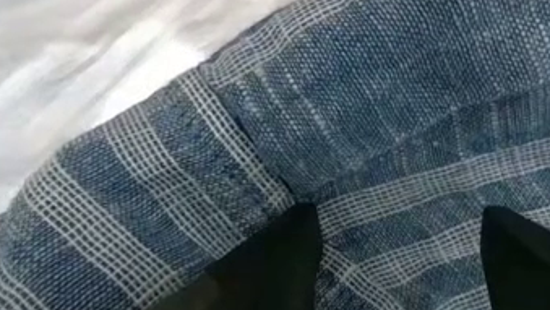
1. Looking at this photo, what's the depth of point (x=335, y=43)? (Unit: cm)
Approximately 9.2cm
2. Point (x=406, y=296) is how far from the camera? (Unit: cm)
Approximately 10.7cm
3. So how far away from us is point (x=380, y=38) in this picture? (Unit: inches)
Approximately 3.6in
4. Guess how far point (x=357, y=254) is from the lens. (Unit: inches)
Approximately 4.2in
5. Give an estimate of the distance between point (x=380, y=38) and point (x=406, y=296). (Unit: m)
Approximately 0.053m
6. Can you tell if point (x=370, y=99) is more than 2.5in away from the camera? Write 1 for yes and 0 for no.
1
